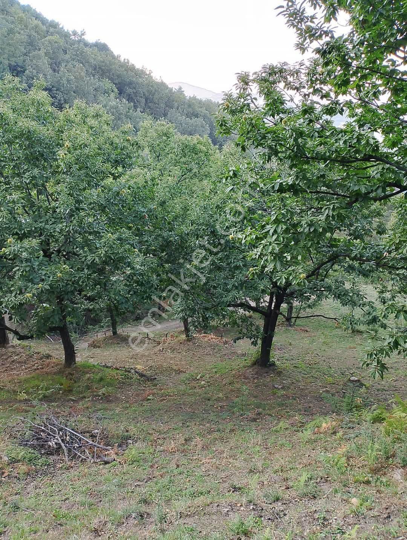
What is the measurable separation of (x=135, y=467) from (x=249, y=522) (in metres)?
2.77

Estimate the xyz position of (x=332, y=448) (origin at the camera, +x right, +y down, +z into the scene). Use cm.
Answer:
(217, 300, 616)

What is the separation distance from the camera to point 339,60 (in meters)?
5.07

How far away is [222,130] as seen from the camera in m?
6.45

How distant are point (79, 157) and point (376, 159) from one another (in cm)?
671

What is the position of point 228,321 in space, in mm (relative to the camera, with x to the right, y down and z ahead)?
(753, 1586, 11203)

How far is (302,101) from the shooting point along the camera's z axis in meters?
6.10

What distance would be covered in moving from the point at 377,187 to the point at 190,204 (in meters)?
6.82

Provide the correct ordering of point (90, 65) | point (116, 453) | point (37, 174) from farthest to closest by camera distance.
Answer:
point (90, 65) → point (37, 174) → point (116, 453)

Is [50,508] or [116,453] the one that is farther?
[116,453]

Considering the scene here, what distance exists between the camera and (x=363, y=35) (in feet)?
16.0

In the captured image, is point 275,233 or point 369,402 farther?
point 369,402

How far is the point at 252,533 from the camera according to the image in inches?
159

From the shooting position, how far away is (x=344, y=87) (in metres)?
5.46

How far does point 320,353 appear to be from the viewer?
1538 centimetres

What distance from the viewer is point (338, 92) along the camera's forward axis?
571 cm

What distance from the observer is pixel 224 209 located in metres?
9.84

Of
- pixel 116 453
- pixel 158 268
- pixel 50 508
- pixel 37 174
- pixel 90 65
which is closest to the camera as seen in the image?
pixel 50 508

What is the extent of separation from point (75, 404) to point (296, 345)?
10434 millimetres

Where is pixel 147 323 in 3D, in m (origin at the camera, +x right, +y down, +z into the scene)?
(-3.47, 3.34, 22.92)

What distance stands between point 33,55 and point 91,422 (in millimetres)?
66435

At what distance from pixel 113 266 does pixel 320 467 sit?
20.2 feet
